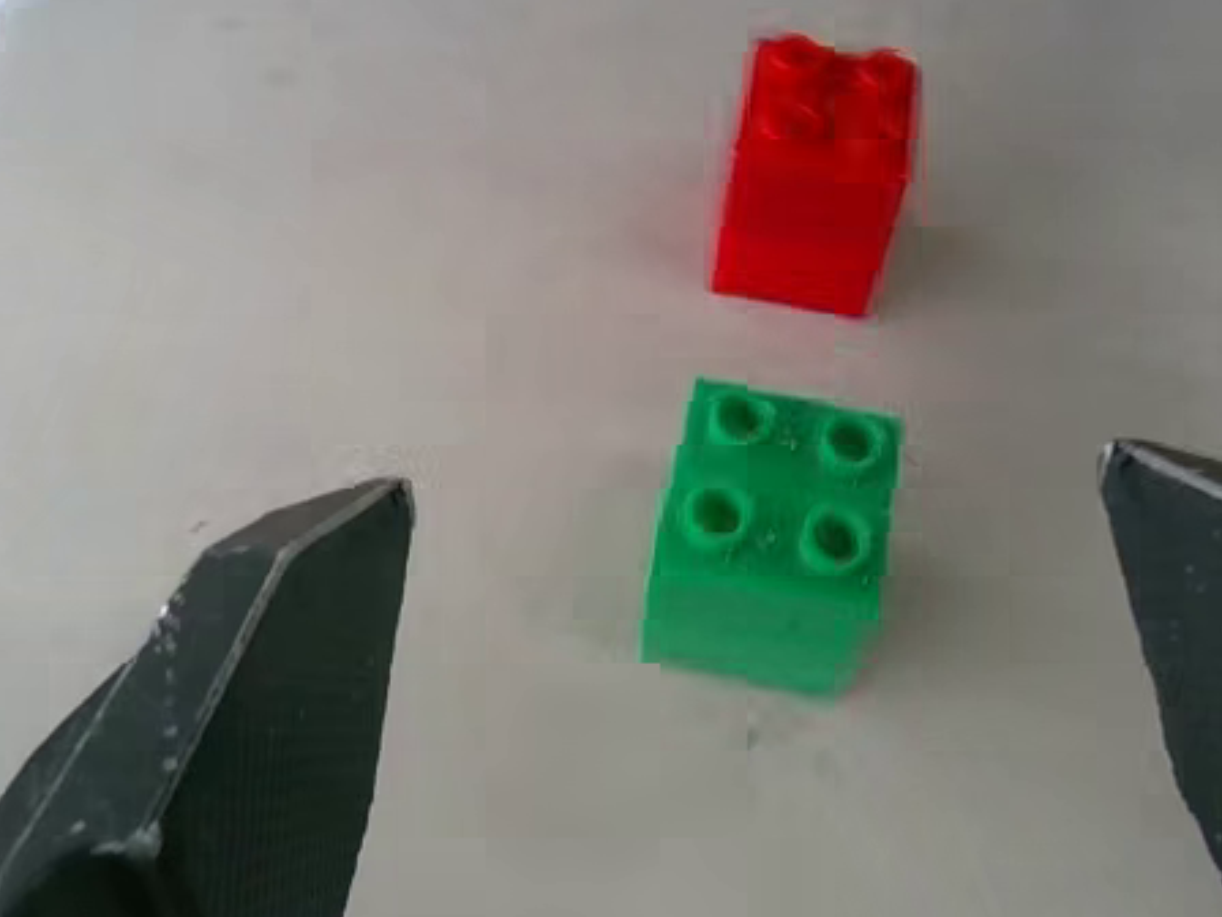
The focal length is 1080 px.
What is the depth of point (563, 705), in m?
0.155
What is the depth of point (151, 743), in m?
0.061
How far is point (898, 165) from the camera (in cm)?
17.2
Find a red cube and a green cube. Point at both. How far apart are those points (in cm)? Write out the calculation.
Red cube: pixel (827, 129), depth ≈ 17.4 cm
Green cube: pixel (773, 533), depth ≈ 14.1 cm
Gap in the image plane ≈ 6.4 cm
Depth gap = 17.4 - 14.1 = 3.3 cm
Total distance = √(gap in the image plane² + depth gap²) = √(6.4² + 3.3²) = 7.2 cm
